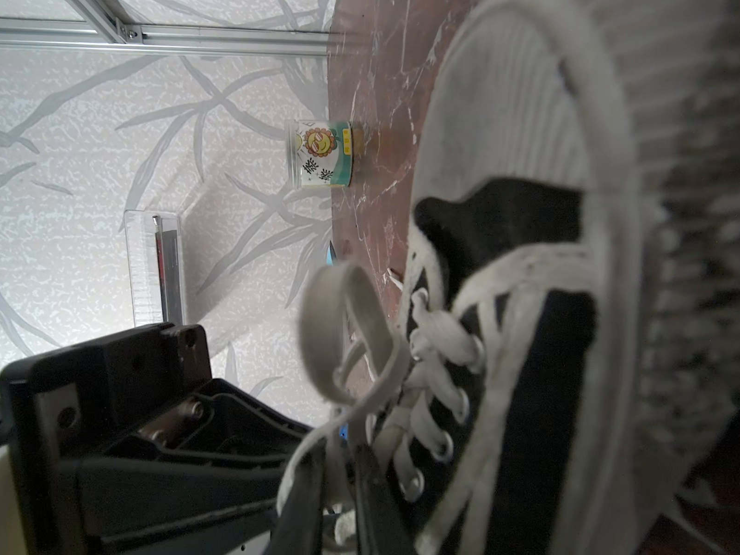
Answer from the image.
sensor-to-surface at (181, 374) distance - 13 centimeters
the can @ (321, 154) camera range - 40 centimeters
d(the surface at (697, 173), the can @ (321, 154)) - 38 centimeters
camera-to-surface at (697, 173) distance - 5 centimeters
